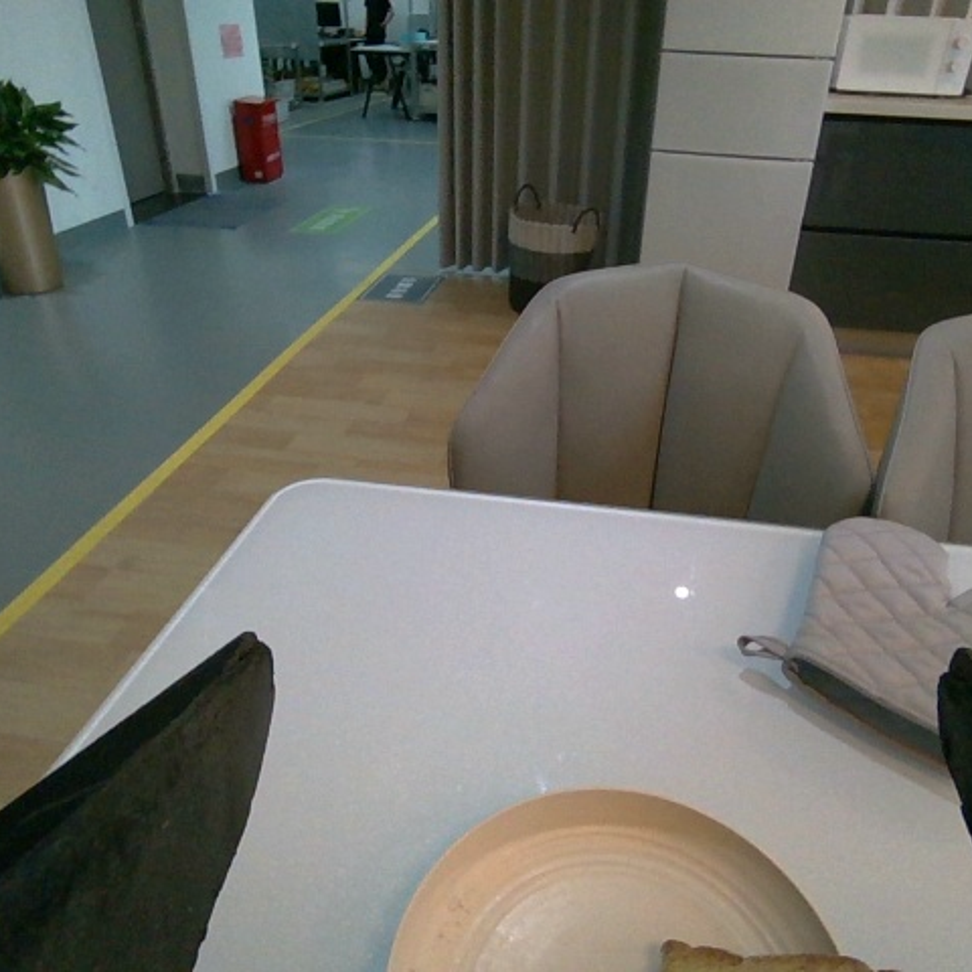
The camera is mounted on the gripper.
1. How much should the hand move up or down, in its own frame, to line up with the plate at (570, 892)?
Down by 13.8in.
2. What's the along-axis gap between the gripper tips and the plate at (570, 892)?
8.0in.
